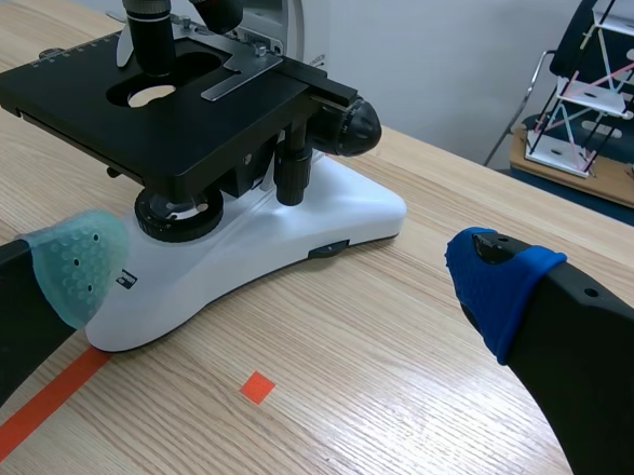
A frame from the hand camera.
Q1. In terms of distance to the camera, which is greater: pixel (x=159, y=213) or pixel (x=539, y=120)? Answer in a sentence.
A1. Between pixel (x=159, y=213) and pixel (x=539, y=120), the greater distance from the camera belongs to pixel (x=539, y=120).

Q2. With pixel (x=631, y=171) as zero, what's the depth of pixel (x=533, y=97)? Answer in a sentence.
A2. The distance from the camera to pixel (x=533, y=97) exceeds that to pixel (x=631, y=171) by 0.210 m.

Q3. I need the actual distance from pixel (x=533, y=97) to pixel (x=580, y=230), not the on-screen one. Answer in a sentence.
A3. Pixel (x=580, y=230) lies at a distance from pixel (x=533, y=97) of about 1.046 m.

Q4. Do you think pixel (x=136, y=68) or pixel (x=580, y=230) is closer to the camera? Answer in a sentence.
A4. Looking at pixel (x=136, y=68) and pixel (x=580, y=230), what sits nearer the lens is pixel (x=136, y=68).

Q5. Could you tell me how far apart pixel (x=136, y=68) and pixel (x=159, y=213) really are? Answer in a sentence.
A5. Measured point to point, pixel (x=136, y=68) and pixel (x=159, y=213) are 0.103 m apart.

Q6. How far is pixel (x=631, y=171) located from pixel (x=75, y=426)? Answer in a sentence.
A6. distance from pixel (x=631, y=171) to pixel (x=75, y=426) is roughly 1.374 m

Q7. Taking 0.4 m as the threshold, is pixel (x=75, y=426) beyond it from the camera? Reply YES or NO.
A7. NO

